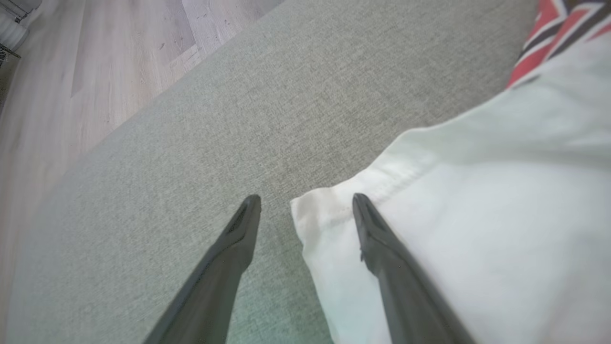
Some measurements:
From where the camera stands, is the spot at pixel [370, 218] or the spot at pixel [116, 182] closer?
the spot at pixel [370, 218]
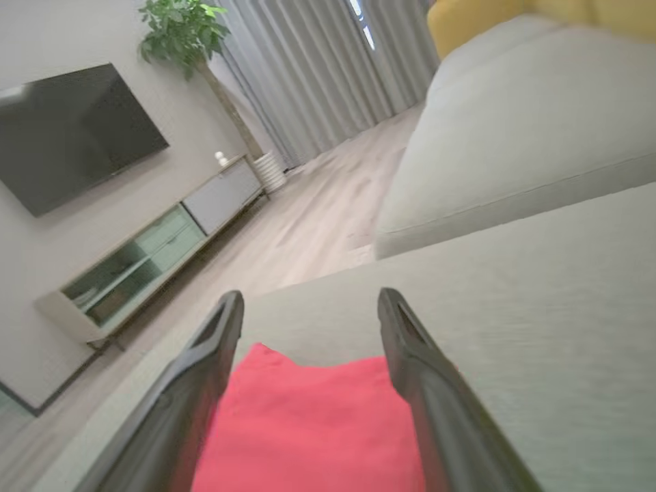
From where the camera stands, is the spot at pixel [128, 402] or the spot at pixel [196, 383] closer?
the spot at pixel [196, 383]
